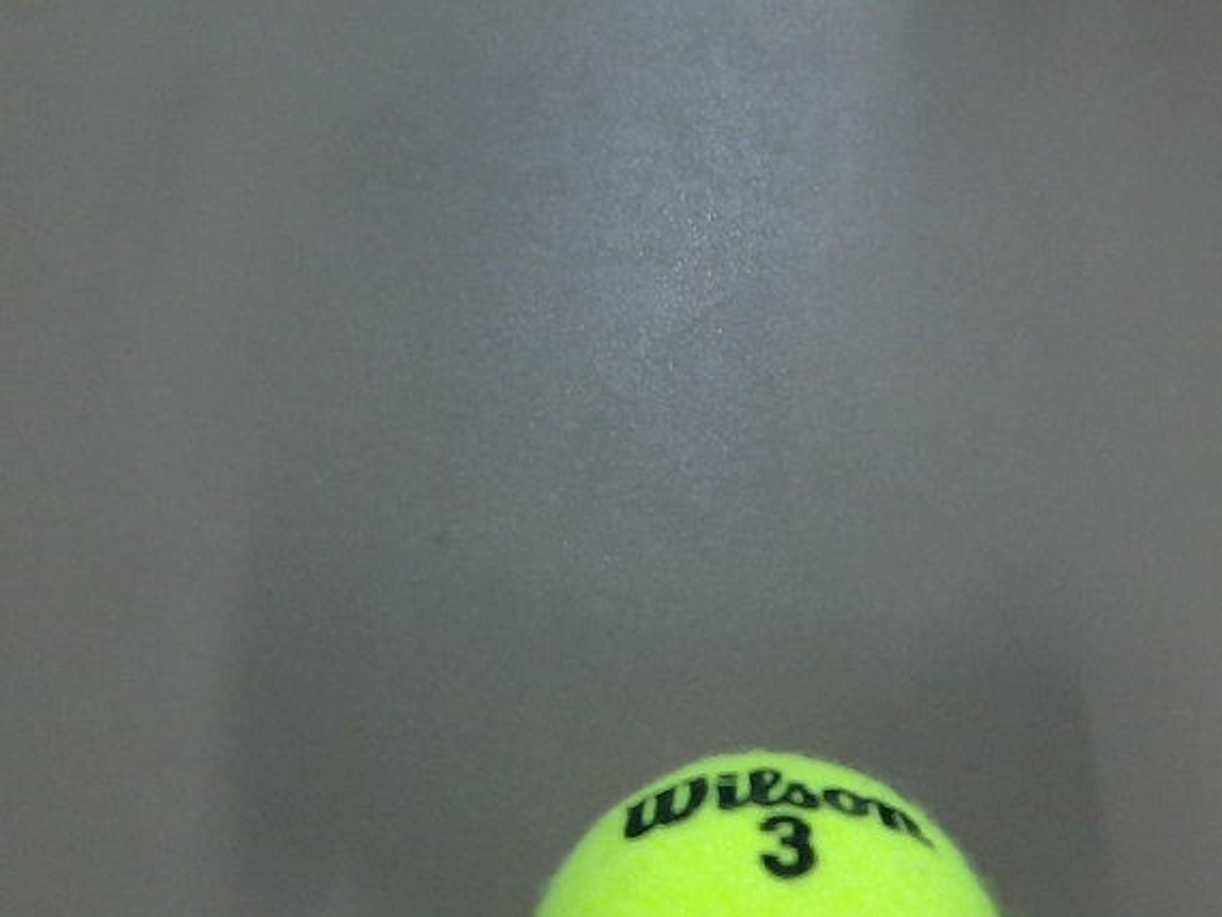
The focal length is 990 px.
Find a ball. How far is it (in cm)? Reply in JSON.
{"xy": [757, 864], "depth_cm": 12.6}
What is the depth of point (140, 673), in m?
0.17
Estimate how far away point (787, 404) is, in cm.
20.2
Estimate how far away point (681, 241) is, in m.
0.21
